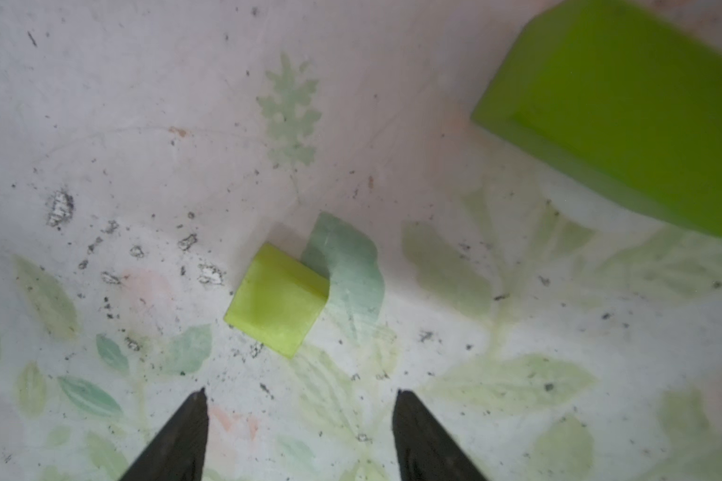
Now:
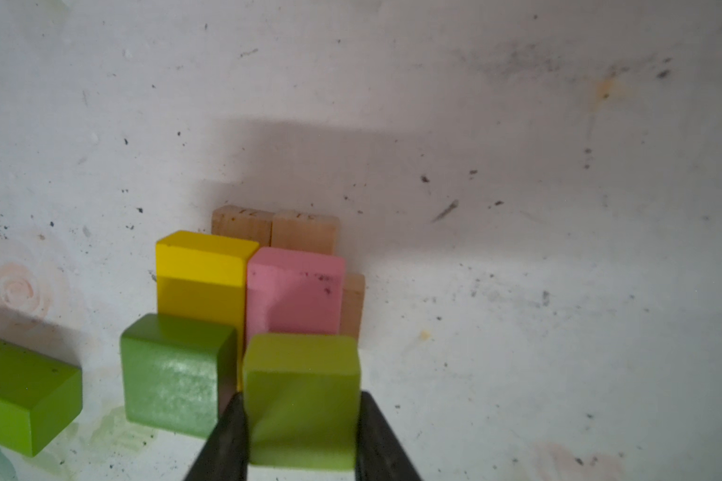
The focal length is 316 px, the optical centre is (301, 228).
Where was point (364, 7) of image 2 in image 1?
out of view
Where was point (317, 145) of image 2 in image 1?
out of view
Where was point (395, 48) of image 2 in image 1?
out of view
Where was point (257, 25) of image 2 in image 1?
out of view
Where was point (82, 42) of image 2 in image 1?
out of view
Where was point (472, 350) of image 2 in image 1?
out of view
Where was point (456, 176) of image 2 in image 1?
out of view
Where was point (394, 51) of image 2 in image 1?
out of view
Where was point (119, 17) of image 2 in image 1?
out of view
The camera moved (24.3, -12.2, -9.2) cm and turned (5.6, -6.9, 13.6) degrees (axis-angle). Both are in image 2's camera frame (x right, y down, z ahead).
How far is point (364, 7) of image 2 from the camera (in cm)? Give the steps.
In image 1: out of view, so can't triangulate
Depth ≈ 11.1 cm
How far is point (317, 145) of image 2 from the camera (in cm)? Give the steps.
In image 1: out of view, so can't triangulate
Depth ≈ 12.5 cm
